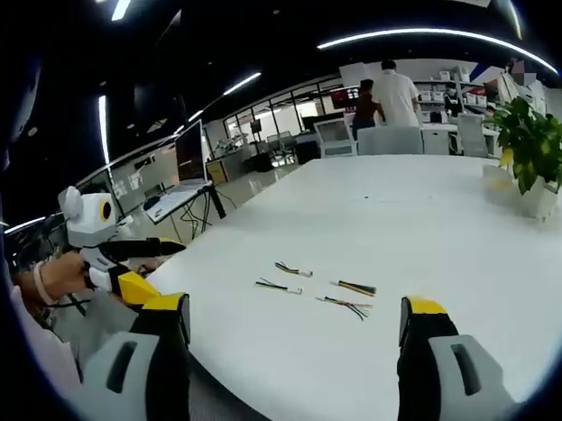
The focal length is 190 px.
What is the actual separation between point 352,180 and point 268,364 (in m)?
0.694

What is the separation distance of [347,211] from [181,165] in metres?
0.751

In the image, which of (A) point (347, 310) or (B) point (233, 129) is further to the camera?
(B) point (233, 129)

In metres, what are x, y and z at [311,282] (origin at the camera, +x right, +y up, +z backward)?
(0.055, -0.130, -0.322)

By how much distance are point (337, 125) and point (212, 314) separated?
7.598 feet

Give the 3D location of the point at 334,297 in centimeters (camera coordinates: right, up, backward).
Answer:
(8.6, -14.2, -27.9)

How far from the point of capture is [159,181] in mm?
5119

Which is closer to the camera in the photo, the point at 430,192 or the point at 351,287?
the point at 351,287

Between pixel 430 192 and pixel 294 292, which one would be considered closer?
pixel 294 292

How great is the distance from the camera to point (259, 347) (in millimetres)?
226

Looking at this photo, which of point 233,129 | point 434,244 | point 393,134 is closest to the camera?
point 434,244

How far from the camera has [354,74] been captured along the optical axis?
3.914 meters

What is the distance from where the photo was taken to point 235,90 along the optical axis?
5.027 metres

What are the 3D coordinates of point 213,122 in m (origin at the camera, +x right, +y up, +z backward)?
(-2.311, 2.992, -5.659)

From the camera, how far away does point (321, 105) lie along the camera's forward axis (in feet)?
15.933

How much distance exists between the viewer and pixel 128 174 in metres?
4.485

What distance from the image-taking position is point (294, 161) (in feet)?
16.510

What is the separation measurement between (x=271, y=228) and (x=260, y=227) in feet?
0.146

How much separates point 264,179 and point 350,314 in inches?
162.89

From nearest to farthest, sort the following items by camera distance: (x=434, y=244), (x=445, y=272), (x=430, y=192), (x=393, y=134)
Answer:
(x=445, y=272) → (x=434, y=244) → (x=430, y=192) → (x=393, y=134)

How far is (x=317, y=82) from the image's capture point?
470.4 centimetres

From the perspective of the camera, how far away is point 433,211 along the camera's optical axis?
379 millimetres

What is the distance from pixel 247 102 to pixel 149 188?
421.1 centimetres
